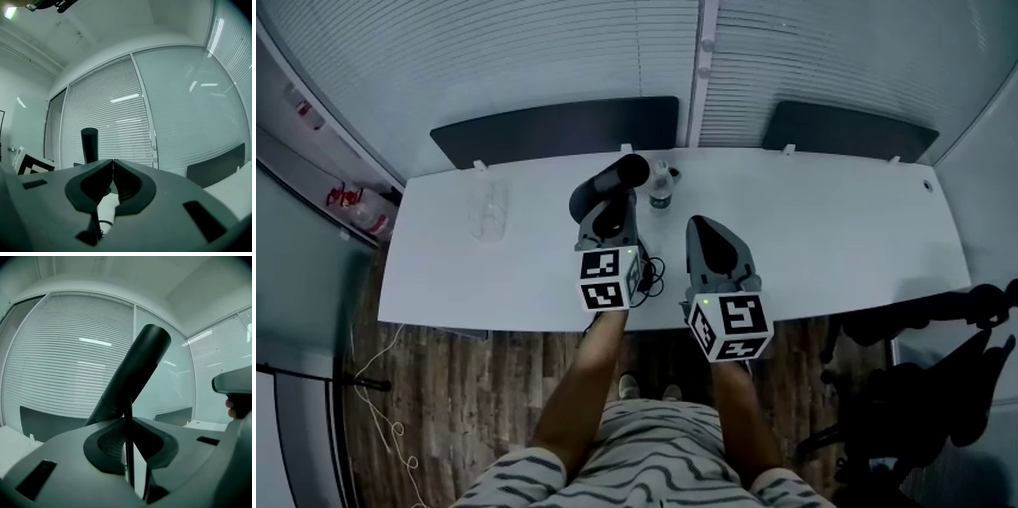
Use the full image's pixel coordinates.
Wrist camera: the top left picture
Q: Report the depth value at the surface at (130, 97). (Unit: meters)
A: about 0.707 m
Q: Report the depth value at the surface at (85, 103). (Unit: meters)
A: about 0.858 m
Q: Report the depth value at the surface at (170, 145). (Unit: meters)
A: about 0.543 m
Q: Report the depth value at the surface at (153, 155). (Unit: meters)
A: about 0.552 m
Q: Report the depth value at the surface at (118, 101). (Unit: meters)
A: about 0.733 m
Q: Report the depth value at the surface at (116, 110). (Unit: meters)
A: about 0.722 m
